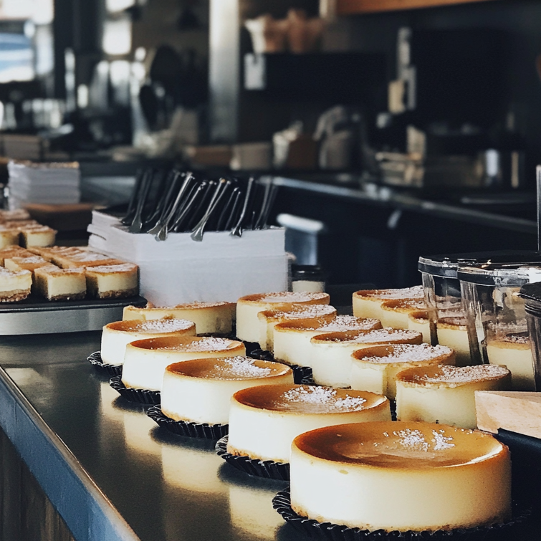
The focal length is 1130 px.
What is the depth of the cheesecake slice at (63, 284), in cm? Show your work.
Opposite edges: (33, 282), (86, 283)
Actual span ≈ 8.8 cm
Span in the image = √((86 - 33)² + (283 - 282)²) = 53 px
Distance from the camera = focal length × actual span / span in the image = 1130 × 8.8 / 53 = 187.6 cm
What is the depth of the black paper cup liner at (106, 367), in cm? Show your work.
Opposite edges: (89, 354), (121, 374)
Actual span ≈ 4.9 cm
Span in the image = √((121 - 89)² + (374 - 354)²) = 38 px
Distance from the camera = focal length × actual span / span in the image = 1130 × 4.9 / 38 = 145.7 cm
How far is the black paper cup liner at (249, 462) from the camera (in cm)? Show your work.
Opposite edges: (215, 445), (289, 477)
Actual span ≈ 7.4 cm
Span in the image = √((289 - 215)² + (477 - 445)²) = 81 px
Distance from the camera = focal length × actual span / span in the image = 1130 × 7.4 / 81 = 103.2 cm
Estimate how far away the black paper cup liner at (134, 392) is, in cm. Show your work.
Opposite edges: (109, 382), (160, 401)
Actual span ≈ 6.3 cm
Span in the image = √((160 - 109)² + (401 - 382)²) = 54 px
Distance from the camera = focal length × actual span / span in the image = 1130 × 6.3 / 54 = 131.8 cm
